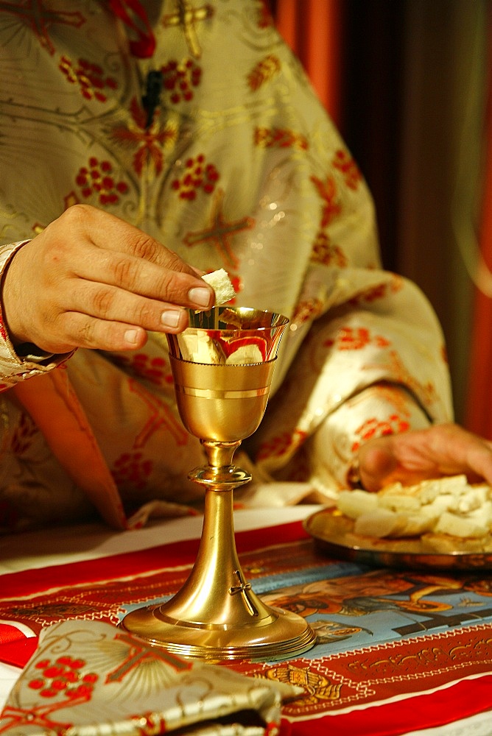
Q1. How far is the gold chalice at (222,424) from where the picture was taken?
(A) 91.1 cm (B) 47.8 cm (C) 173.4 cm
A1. A

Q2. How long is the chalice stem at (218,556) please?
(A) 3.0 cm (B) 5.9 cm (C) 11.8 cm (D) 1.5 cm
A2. C

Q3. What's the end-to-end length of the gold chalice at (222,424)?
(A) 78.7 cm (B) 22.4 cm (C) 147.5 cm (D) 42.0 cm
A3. B

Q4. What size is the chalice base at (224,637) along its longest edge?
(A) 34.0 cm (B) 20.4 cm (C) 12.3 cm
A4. C

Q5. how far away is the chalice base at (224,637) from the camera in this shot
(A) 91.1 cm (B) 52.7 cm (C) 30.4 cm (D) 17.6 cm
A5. A

